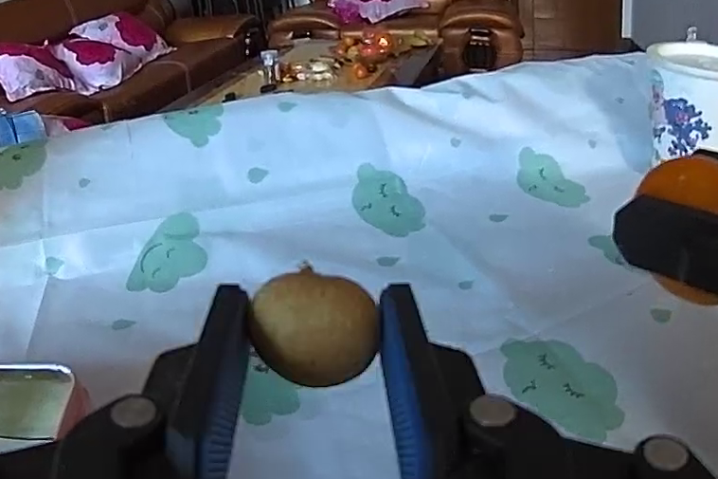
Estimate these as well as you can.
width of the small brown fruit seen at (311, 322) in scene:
0.025 metres
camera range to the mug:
0.315 metres
